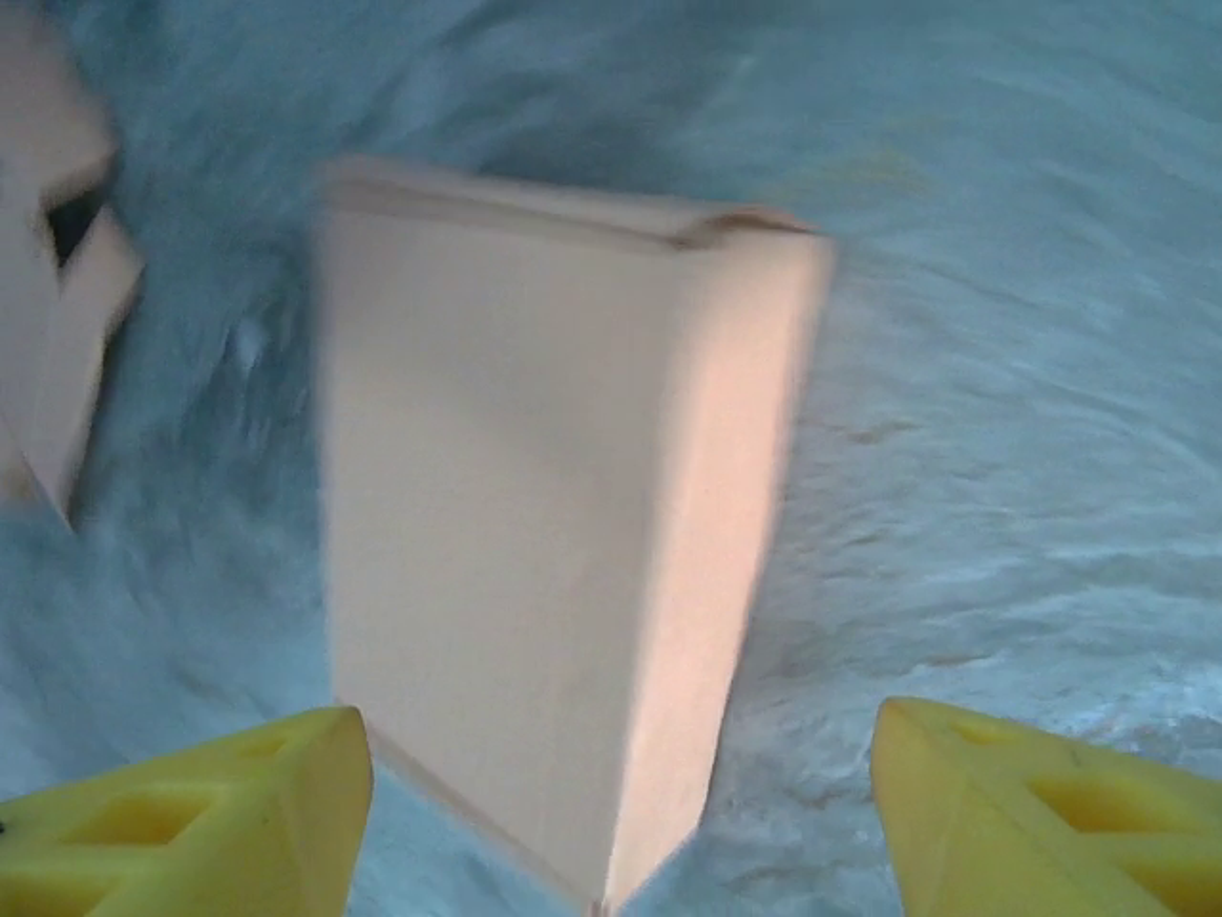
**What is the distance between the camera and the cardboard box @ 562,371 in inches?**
About 5.4 inches.

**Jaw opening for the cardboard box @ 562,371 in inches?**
It measures about 4.3 inches.

